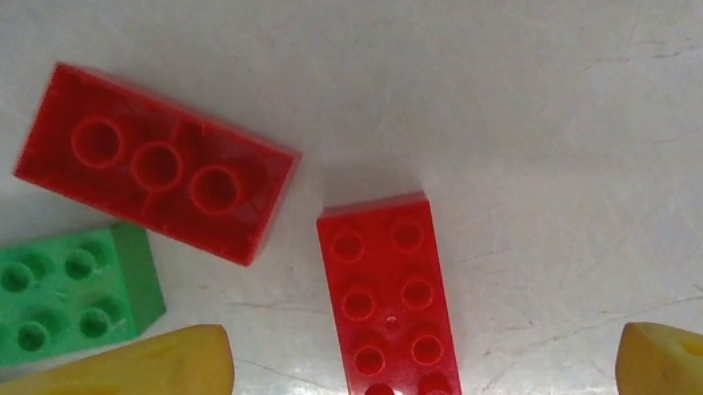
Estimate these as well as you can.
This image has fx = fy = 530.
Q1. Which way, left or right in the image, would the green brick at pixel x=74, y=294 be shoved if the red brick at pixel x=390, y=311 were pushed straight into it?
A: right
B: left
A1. B

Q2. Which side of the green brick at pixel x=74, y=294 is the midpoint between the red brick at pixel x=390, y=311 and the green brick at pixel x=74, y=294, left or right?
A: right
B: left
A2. A

